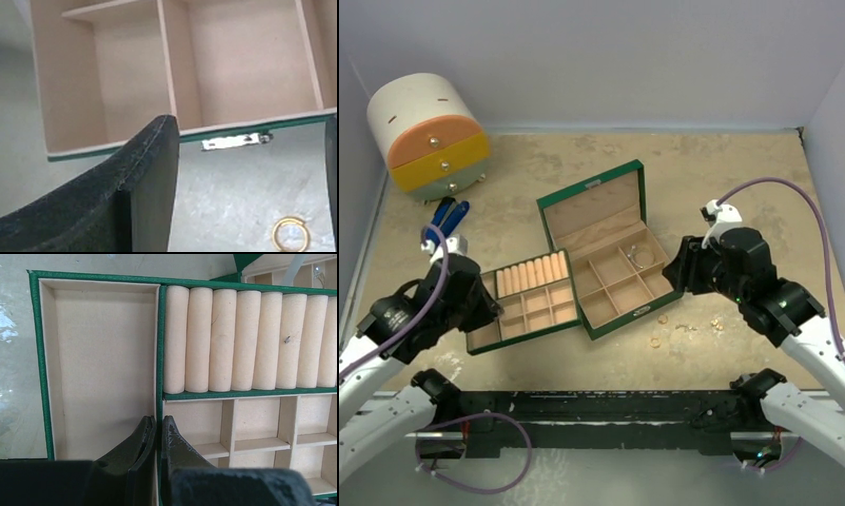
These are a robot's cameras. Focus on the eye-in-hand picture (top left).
Operator: Between the spot at column 249, row 111 and the spot at column 27, row 110, which is nearer the lens?
Robot: spot at column 249, row 111
Operator: how far is it the spot at column 27, row 110 to the spot at column 230, row 237
[centimetres] Number only.
Robot: 17.4
Operator: When you look at this photo, can you tell me which of the two, the spot at column 103, row 127 or the spot at column 312, row 228, is positioned farther away from the camera that took it?
Robot: spot at column 103, row 127
Operator: How far back from the lens is the spot at column 230, row 237? [centimetres] Number only.
Robot: 34.5
Operator: does the spot at column 235, row 52 exceed 20cm in distance from the camera
(yes/no)
Robot: yes
